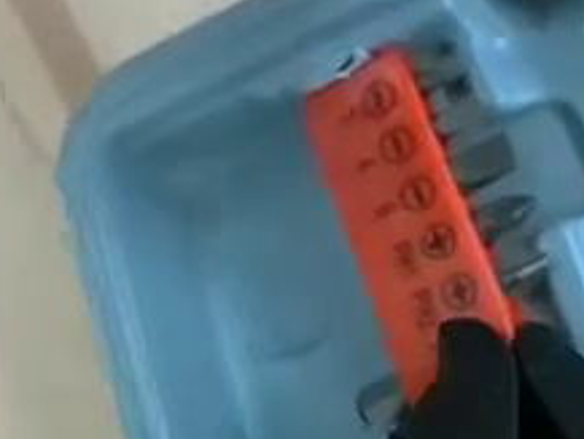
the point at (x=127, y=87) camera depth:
12.2 cm
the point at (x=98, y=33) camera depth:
16.4 cm
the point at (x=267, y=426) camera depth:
12.1 cm
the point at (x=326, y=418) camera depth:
11.8 cm
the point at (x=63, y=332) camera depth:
15.9 cm
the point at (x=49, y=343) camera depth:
16.0 cm
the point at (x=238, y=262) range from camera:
12.6 cm
